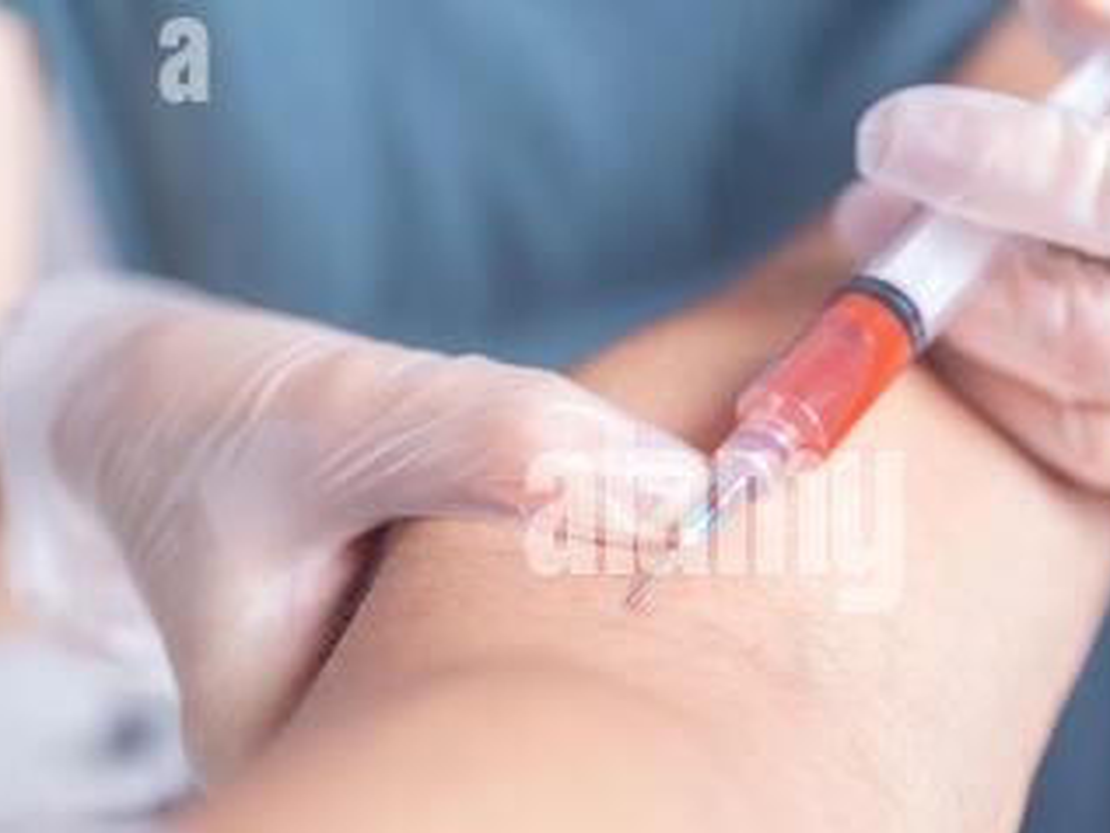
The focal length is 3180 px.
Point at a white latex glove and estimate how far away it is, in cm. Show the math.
Pixel: (257, 481)
Endpoints: (5, 488), (698, 460)
Size in the image = √((698 - 5)² + (488 - 460)²) = 694 px
Physical size ≈ 8.8 cm
Depth = focal length · physical size / size in the image = 3180 · 8.8 / 694 = 40.3 cm
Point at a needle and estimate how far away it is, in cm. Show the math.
Pixel: (695, 530)
Endpoints: (625, 603), (751, 470)
Size in the image = √((751 - 625)² + (603 - 470)²) = 183 px
Physical size ≈ 2.2 cm
Depth = focal length · physical size / size in the image = 3180 · 2.2 / 183 = 38.2 cm
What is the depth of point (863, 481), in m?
0.414
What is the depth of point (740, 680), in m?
0.377
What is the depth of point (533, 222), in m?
0.507
